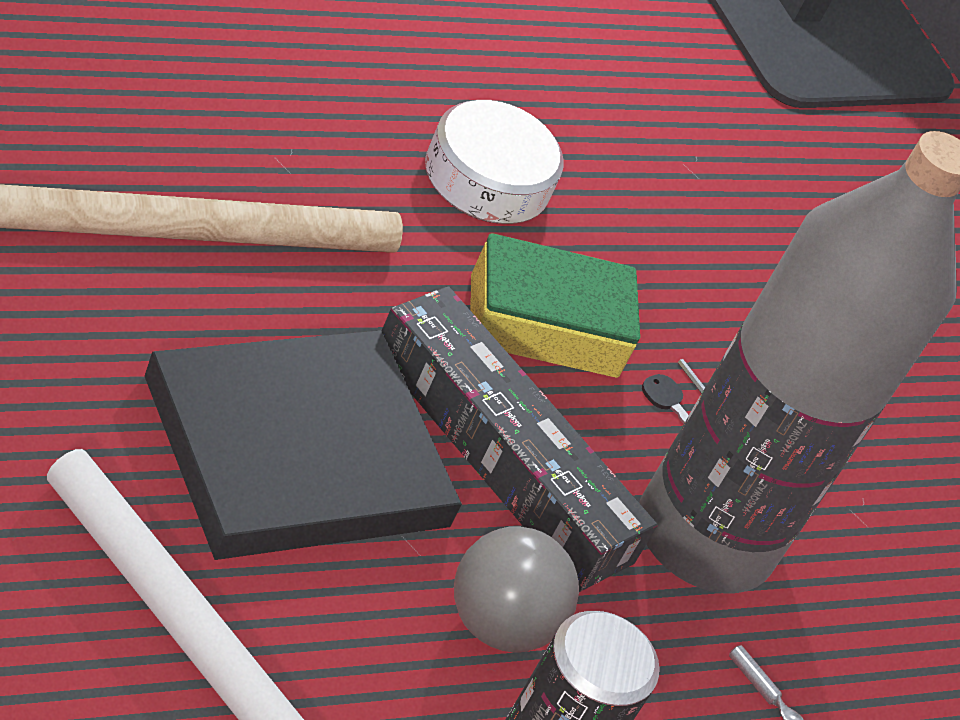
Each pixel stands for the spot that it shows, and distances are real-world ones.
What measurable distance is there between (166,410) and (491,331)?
0.711ft

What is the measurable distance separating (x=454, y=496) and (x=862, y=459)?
29.7 centimetres

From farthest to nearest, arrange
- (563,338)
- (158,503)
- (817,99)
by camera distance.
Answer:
1. (817,99)
2. (563,338)
3. (158,503)

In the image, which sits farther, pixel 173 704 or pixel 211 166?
pixel 211 166

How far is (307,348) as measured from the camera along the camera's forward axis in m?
1.300

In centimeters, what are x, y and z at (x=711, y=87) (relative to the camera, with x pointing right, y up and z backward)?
(16.5, 19.4, -162.5)

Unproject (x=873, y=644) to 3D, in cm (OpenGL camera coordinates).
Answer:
(22.7, -16.4, -131.7)

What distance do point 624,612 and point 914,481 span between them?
0.812ft

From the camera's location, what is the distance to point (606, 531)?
1257 mm

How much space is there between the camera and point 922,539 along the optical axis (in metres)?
1.387

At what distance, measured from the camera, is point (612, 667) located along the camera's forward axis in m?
1.070

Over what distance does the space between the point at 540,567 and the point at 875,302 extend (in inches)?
8.68

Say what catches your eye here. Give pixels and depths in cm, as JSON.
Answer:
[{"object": "box", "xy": [515, 436], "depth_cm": 128.3}, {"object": "ball", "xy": [515, 589], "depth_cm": 118.3}]

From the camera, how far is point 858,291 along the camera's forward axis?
1.140 m

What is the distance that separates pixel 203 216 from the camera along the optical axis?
1.343 m

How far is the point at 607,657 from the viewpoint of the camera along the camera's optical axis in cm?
107.3

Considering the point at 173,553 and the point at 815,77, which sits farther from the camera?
the point at 815,77

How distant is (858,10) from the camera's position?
173.1cm
